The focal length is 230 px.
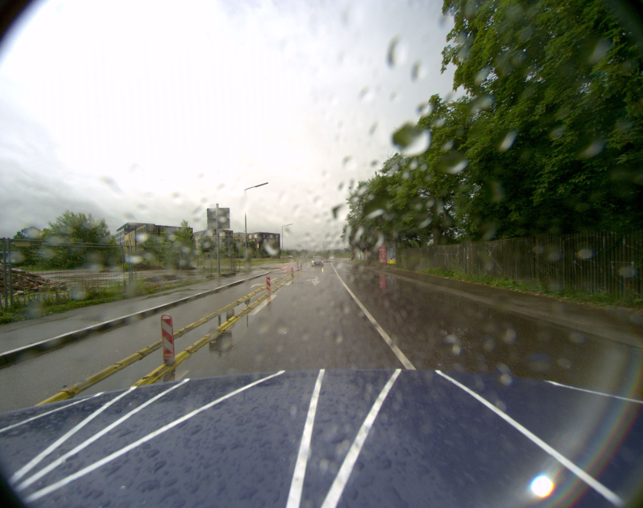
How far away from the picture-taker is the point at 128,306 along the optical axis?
7.68 m

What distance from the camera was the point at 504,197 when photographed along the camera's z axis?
22.2ft

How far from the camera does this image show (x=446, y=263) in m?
14.2

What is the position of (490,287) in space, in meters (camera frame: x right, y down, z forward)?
(7.01, 1.30, 9.44)

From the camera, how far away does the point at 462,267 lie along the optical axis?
1264 centimetres

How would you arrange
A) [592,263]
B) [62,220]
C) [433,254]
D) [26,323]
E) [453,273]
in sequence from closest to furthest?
[26,323], [592,263], [453,273], [433,254], [62,220]

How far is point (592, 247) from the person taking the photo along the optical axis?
6.48 metres

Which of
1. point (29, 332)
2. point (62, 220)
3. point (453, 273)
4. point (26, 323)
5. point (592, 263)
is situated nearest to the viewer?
point (29, 332)

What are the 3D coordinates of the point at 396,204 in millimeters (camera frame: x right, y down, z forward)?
(5265, -3701, 16111)

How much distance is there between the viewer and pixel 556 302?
6.69m

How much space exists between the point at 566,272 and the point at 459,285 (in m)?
3.76

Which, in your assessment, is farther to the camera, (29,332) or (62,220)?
(62,220)

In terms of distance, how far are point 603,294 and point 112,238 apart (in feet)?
176

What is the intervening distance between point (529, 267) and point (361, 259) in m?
39.5

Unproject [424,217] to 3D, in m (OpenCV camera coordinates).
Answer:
(7.76, -3.00, 17.17)

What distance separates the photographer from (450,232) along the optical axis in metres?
17.4

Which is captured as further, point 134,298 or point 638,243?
point 134,298

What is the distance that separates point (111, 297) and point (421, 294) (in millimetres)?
18259

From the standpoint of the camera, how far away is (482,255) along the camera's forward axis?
11.0 metres

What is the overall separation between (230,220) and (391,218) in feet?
41.9

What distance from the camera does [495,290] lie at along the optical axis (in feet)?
29.4

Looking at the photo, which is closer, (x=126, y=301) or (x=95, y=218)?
(x=126, y=301)

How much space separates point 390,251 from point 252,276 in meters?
15.8
